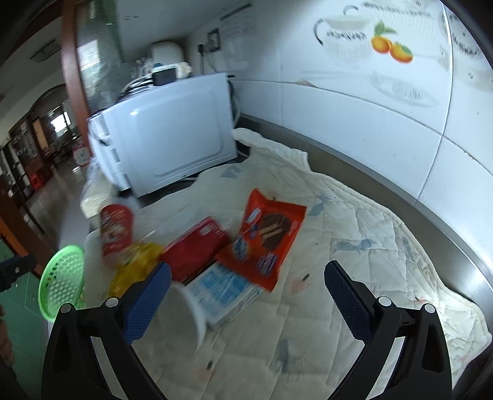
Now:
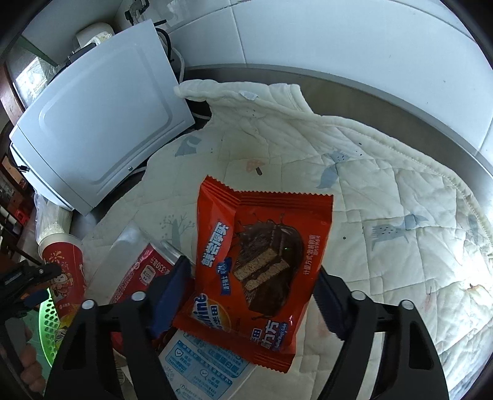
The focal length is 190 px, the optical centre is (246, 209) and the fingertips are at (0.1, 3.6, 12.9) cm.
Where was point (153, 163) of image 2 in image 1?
[203, 177]
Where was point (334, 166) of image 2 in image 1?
[321, 204]
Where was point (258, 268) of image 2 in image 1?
[269, 230]
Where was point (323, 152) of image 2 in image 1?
[315, 194]
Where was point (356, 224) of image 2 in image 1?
[327, 238]
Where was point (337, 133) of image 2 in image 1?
[322, 183]
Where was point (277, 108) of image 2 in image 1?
[293, 164]
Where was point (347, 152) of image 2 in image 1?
[328, 195]
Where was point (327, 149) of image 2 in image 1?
[318, 192]
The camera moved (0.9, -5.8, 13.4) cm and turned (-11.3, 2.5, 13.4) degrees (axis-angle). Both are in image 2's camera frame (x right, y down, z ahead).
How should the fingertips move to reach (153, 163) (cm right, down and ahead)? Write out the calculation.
Match in image 1: (203, 177)
Lens distortion: too large to triangulate
Depth ~ 28.4 cm
Right of the camera ~ -15.5 cm
Down from the camera ~ -7.7 cm
Offset = (right, down, depth) - fingertips = (-15.5, -7.7, 28.4) - (0.1, 3.6, 12.9) = (-15.6, -11.3, 15.5) cm
If I closed now, would that point be between the fingertips? no
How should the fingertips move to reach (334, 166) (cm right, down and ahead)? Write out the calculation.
Match in image 1: (321, 204)
Lens distortion: too large to triangulate
Depth ~ 20.9 cm
Right of the camera ~ 10.8 cm
Down from the camera ~ -5.3 cm
Offset = (right, down, depth) - fingertips = (10.8, -5.3, 20.9) - (0.1, 3.6, 12.9) = (10.7, -8.9, 8.0) cm
If I closed now, would that point be between the fingertips? no
